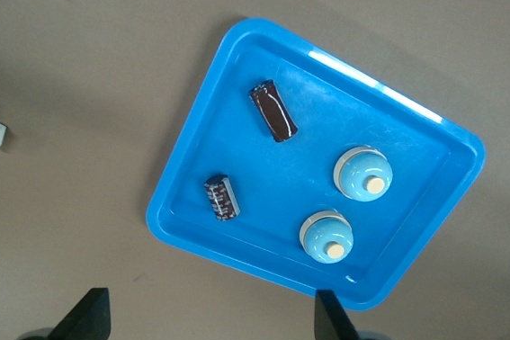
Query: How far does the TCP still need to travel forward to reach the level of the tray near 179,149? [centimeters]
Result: Around 20.4 cm
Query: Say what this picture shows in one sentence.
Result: Seen from above, a tilted blue tray holds two dark brown items and two light blue rounded objects with cream knobs, with black gripper fingertips at the bottom of the view.
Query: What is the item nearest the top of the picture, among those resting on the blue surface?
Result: A dark brown wrapped bar
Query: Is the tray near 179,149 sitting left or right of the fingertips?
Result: Left
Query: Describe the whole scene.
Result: A bright blue tray sits at an angle on a plain greyish-beige surface, holding two dark brown items on its left side and two light blue rounded objects with cream knobs on its right. Two black gripper fingers poke in at the bottom edge, and a small pale object is partly visible at the left edge.
